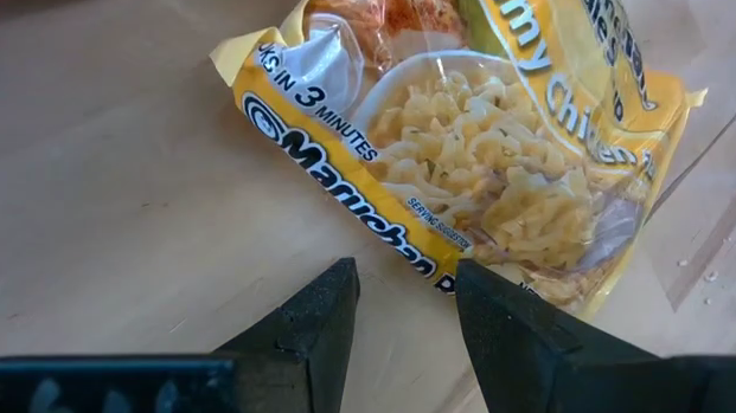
(1) i need the depth for the yellow Maruchan noodle packet at (487, 169)
(1) 10 centimetres (2) 5 centimetres
Solution: (1) 10 centimetres
(2) Is the spot at pixel (33, 82) in front of the spot at pixel (554, 128), as seen from the camera?
(1) Yes (2) No
Solution: (1) Yes
(3) nearer the camera? the spot at pixel (543, 191) or the spot at pixel (505, 311)
(1) the spot at pixel (543, 191) (2) the spot at pixel (505, 311)
Solution: (2) the spot at pixel (505, 311)
(4) Tell me the distance from the viewpoint to the spot at pixel (217, 156).
(1) 31 centimetres (2) 17 centimetres (3) 56 centimetres (4) 9 centimetres
Solution: (4) 9 centimetres
(5) How far away does the spot at pixel (34, 207) sit from the point where this was shot?
(1) 8 centimetres (2) 3 centimetres (3) 2 centimetres (4) 5 centimetres
Solution: (1) 8 centimetres
(6) What's the straight distance from the yellow Maruchan noodle packet at (487, 169) over to the spot at pixel (33, 82)?
(1) 3 centimetres (2) 5 centimetres (3) 20 centimetres (4) 10 centimetres
Solution: (4) 10 centimetres
